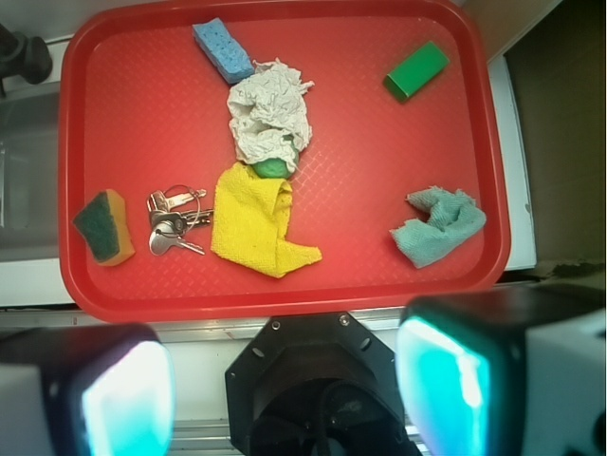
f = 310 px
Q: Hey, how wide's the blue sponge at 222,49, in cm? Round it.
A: 3 cm or so.
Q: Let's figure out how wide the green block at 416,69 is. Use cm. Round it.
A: 3 cm
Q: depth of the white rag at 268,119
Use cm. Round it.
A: Looks like 27 cm.
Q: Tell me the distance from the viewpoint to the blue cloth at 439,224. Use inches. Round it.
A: I'd estimate 10 in.
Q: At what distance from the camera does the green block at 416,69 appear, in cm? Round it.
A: The depth is 29 cm.
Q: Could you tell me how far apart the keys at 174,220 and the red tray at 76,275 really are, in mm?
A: Just about 99 mm.
